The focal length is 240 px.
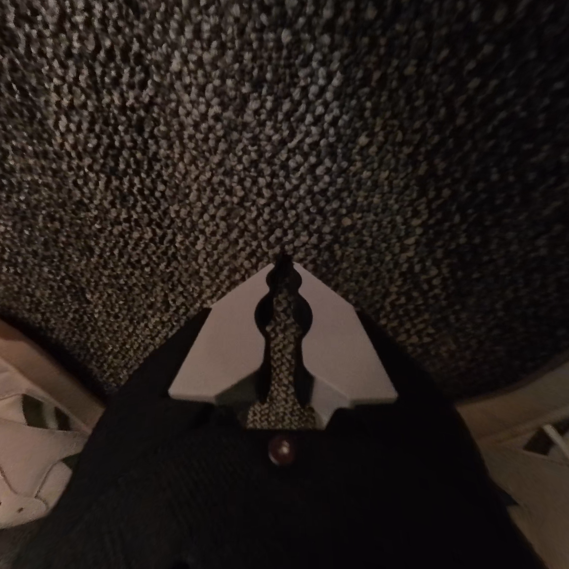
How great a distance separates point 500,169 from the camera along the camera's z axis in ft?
0.354

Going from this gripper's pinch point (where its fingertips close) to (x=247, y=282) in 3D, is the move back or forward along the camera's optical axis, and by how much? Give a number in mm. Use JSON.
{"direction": "back", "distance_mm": 42}

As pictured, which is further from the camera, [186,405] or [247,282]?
[247,282]

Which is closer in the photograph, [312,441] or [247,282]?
[312,441]

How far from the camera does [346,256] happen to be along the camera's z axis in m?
0.142

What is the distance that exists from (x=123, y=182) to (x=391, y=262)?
167 millimetres

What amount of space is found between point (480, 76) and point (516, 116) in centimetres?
2.3

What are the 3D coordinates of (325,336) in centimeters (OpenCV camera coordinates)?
(1.4, 1.8, 8.2)

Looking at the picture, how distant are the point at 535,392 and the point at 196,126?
25.6cm

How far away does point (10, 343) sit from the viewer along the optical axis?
20.6cm

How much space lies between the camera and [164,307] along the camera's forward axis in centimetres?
19.2

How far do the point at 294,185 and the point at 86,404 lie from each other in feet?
0.965

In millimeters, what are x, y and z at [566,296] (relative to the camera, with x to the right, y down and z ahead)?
(156, 7, 132)

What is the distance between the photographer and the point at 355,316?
0.300 feet

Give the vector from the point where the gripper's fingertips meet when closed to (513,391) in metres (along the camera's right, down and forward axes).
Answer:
(0.154, 0.087, 0.009)

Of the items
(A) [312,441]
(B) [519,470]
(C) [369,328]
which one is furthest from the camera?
(B) [519,470]

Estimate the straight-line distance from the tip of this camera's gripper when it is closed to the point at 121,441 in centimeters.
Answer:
11.6

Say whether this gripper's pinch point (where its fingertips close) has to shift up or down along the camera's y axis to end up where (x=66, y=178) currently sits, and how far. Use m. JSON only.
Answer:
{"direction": "up", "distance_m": 0.052}

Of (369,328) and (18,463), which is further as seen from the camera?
(18,463)

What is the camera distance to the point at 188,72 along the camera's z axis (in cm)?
11.0

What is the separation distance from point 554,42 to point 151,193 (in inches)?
7.49

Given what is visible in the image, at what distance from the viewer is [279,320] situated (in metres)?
0.178

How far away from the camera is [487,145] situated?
10.4 cm

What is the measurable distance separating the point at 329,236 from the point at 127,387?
115mm

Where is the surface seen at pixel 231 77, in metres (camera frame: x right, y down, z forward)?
(-0.024, -0.094, 0.108)

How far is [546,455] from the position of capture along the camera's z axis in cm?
13.1

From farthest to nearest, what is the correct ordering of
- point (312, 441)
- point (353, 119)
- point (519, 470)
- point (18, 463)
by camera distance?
point (18, 463), point (519, 470), point (353, 119), point (312, 441)
